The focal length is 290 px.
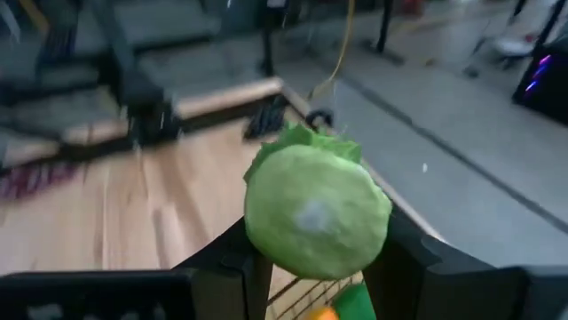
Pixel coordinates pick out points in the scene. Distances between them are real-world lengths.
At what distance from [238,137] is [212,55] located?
3.079 meters

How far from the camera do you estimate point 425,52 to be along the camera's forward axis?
3436mm

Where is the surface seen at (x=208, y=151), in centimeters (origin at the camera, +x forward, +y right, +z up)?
(71.1, -20.2, 2.2)

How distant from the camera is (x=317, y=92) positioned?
108.75 inches

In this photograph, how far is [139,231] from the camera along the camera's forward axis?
1.748 feet

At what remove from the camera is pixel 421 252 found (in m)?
0.064

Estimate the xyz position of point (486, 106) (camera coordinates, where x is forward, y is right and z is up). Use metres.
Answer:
(2.483, 1.722, 0.472)

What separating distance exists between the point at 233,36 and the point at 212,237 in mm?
3641

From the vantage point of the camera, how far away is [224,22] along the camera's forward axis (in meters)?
3.507

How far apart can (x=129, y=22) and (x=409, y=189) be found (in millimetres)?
1681

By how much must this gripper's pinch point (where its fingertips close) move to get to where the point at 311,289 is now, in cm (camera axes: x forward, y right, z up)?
(33.1, 2.4, -18.0)

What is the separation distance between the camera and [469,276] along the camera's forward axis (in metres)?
0.046

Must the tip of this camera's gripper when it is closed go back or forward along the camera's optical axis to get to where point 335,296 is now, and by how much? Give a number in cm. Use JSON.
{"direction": "forward", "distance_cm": 32.2}

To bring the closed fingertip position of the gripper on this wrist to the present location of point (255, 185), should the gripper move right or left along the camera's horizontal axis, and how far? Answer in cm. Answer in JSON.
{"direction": "left", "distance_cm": 2.0}

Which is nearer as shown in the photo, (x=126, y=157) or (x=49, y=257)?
(x=49, y=257)

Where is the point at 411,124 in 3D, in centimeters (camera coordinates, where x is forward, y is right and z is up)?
(231.4, 98.4, 29.4)

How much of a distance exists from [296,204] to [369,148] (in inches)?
83.28

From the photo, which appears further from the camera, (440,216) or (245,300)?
(440,216)

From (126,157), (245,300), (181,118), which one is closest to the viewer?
(245,300)

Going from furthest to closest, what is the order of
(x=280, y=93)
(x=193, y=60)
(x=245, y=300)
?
1. (x=193, y=60)
2. (x=280, y=93)
3. (x=245, y=300)

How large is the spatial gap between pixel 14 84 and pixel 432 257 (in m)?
1.175

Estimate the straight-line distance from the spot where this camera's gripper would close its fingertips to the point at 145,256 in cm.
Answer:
48.7

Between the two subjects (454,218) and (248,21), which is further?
(248,21)

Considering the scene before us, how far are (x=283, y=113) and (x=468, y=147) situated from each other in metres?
1.812

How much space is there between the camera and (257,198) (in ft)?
0.239

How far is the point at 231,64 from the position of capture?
328.2cm

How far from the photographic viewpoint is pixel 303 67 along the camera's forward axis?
325.3 cm
